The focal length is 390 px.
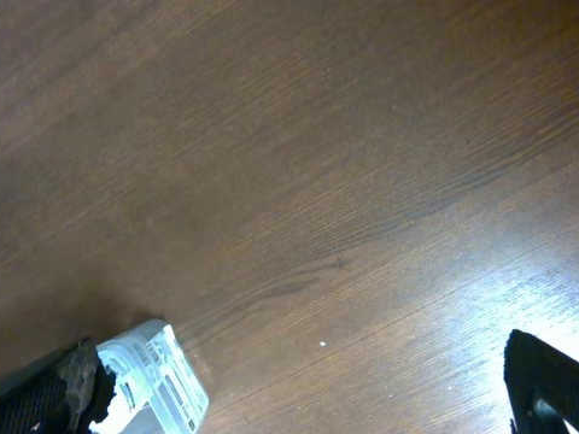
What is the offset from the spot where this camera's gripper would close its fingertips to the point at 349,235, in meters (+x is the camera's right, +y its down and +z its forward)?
(0.060, -0.016, 0.292)

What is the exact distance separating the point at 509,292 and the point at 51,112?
0.50 metres

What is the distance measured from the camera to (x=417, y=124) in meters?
0.38

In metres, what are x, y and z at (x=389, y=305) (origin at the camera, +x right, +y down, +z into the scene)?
(0.099, 0.088, 0.388)

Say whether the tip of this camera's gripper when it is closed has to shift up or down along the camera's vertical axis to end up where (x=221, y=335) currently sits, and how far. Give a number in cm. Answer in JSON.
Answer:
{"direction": "down", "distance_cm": 8.8}

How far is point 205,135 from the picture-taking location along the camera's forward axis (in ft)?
1.28

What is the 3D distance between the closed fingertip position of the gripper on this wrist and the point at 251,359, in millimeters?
329

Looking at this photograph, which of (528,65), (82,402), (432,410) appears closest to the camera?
(82,402)

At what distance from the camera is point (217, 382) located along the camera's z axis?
40.6 cm

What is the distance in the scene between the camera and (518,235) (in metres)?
0.37

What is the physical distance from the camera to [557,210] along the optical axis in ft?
1.22

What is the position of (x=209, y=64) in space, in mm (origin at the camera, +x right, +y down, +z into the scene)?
(-80, -152, 387)

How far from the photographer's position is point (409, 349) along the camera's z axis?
389mm

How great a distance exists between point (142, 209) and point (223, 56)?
0.17m

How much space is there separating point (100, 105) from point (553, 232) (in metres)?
0.46

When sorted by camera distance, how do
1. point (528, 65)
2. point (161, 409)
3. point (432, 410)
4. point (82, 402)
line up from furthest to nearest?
point (432, 410), point (528, 65), point (161, 409), point (82, 402)

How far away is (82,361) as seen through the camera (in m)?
0.08

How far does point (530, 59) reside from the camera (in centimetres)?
36.4

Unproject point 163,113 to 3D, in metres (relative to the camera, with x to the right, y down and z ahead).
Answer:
(-0.127, -0.104, 0.394)

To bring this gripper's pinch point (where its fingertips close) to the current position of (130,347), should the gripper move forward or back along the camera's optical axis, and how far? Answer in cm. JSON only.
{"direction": "forward", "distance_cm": 22.0}

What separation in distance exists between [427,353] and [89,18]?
481mm

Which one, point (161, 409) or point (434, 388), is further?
point (434, 388)

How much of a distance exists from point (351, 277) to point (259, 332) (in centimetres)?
10.9

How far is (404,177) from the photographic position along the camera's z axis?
37.9 centimetres

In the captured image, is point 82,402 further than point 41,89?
No

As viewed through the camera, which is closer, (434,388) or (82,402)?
(82,402)

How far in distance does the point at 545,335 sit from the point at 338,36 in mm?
353
